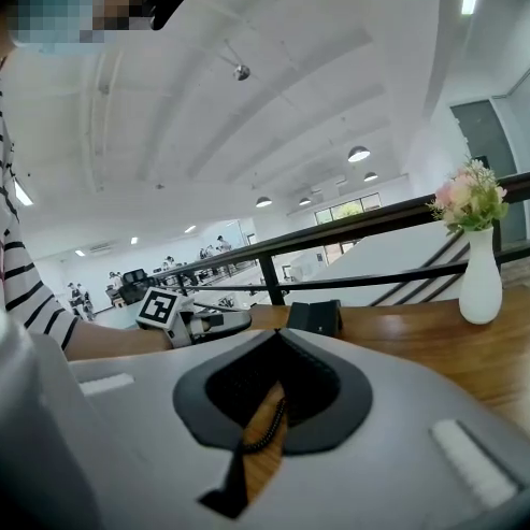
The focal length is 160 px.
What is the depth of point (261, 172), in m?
5.365
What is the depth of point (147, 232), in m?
4.250
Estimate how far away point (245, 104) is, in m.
2.713
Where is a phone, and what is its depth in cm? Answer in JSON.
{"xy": [315, 317], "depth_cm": 37.4}
